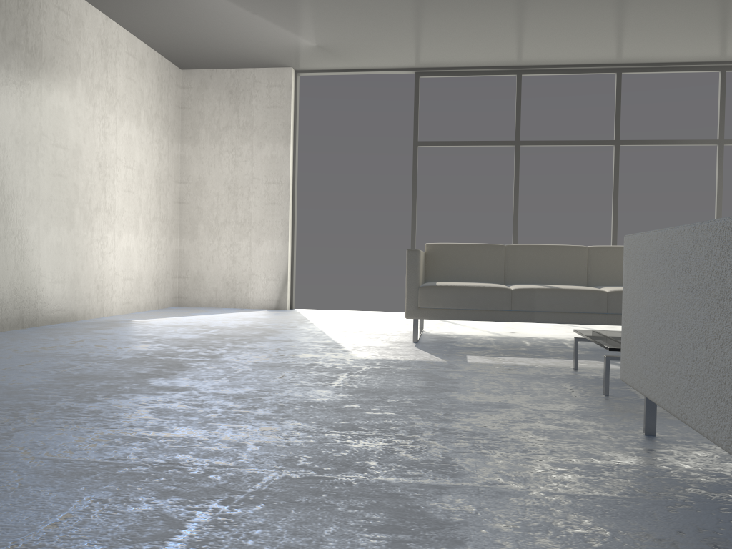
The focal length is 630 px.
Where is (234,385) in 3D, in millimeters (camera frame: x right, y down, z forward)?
(-517, 438, 2500)

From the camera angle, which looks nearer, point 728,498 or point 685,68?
point 728,498

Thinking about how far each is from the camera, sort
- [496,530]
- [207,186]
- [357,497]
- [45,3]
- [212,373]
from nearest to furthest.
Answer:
1. [496,530]
2. [357,497]
3. [212,373]
4. [45,3]
5. [207,186]

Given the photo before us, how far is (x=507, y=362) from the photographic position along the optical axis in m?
3.28

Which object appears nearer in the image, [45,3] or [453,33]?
[45,3]

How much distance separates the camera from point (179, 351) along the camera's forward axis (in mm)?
3409

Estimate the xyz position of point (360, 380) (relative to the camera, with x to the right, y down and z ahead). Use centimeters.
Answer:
(-2, 45, 266)

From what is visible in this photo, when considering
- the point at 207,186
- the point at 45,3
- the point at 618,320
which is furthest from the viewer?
the point at 207,186

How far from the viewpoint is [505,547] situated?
1.11 meters

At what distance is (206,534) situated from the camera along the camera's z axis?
113cm

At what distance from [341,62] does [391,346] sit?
3.61 m

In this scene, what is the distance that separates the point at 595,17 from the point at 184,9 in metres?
3.29

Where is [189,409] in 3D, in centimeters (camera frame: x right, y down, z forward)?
(-58, 44, 209)

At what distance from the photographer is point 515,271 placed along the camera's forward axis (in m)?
4.49

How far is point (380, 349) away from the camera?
3641 mm

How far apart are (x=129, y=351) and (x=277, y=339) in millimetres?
967

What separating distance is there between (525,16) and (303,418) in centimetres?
424

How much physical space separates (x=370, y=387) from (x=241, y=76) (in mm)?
4959

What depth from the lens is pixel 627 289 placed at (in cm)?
185

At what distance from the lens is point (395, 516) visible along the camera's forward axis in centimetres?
123

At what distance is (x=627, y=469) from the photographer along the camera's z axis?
156 cm

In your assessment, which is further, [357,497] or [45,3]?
[45,3]

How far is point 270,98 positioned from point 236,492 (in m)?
5.74
